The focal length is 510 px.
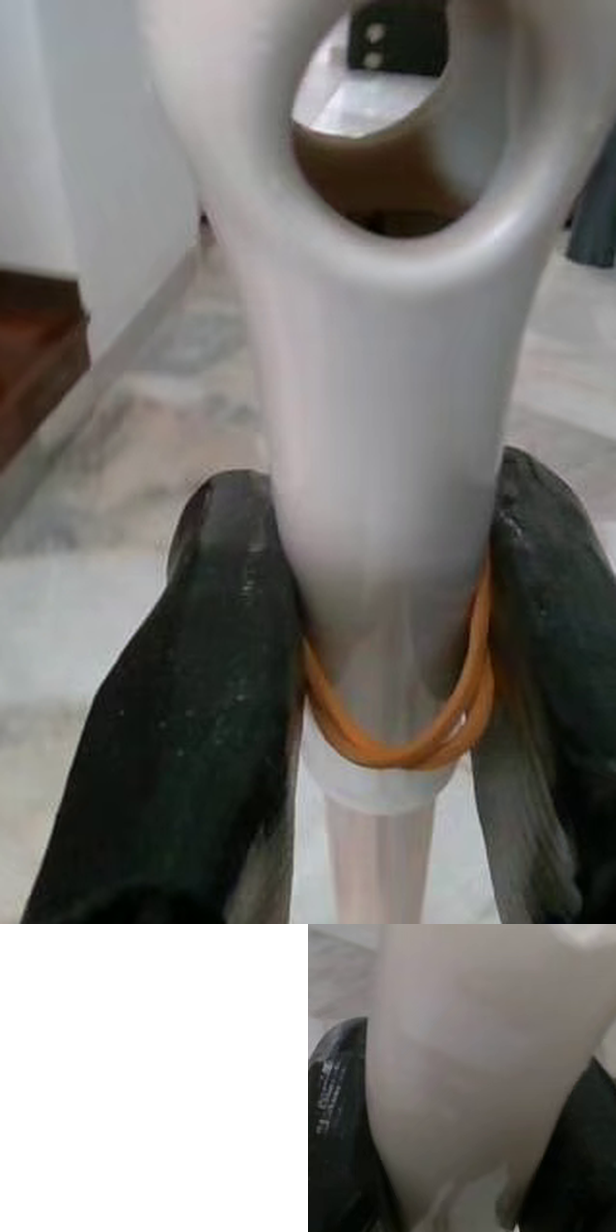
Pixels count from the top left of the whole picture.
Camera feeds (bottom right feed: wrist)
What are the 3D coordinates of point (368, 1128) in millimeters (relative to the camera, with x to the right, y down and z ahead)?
(-11, 6, 61)

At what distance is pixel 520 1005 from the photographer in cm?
7.1

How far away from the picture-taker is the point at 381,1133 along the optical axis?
0.061m

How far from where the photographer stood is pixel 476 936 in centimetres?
7.0

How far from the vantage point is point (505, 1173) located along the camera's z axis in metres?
0.063

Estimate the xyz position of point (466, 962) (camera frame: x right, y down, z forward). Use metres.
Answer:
(0.001, -0.016, 0.071)

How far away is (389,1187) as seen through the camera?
0.063 metres

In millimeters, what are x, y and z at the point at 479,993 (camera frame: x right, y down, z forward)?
(2, -12, 72)

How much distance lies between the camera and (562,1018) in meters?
0.073

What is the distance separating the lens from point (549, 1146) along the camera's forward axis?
66 millimetres

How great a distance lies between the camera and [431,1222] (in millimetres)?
68

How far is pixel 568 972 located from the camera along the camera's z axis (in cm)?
6.9
